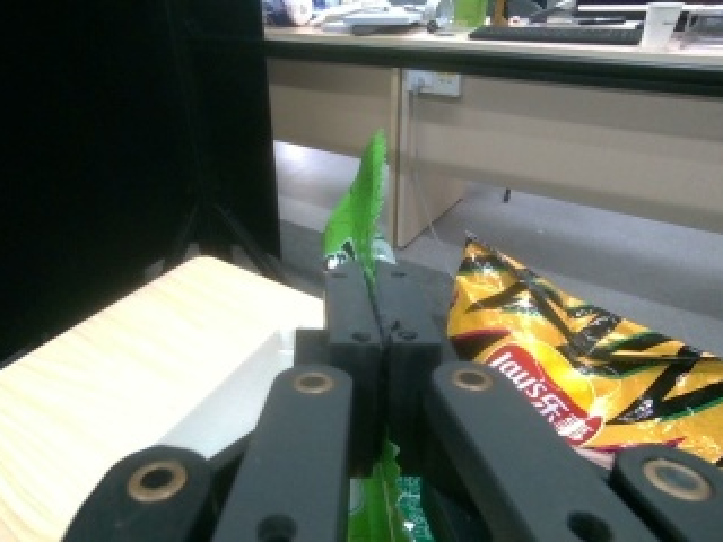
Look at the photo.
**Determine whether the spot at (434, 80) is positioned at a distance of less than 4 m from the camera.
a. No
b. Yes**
b

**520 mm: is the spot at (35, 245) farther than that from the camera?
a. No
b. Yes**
b

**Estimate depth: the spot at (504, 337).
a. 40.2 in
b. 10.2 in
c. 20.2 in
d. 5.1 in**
b

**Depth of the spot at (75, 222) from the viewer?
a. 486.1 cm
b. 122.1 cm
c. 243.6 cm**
b

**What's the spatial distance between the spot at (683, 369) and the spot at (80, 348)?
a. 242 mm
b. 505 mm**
b

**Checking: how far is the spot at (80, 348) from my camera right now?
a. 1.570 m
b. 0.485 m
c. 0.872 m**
b

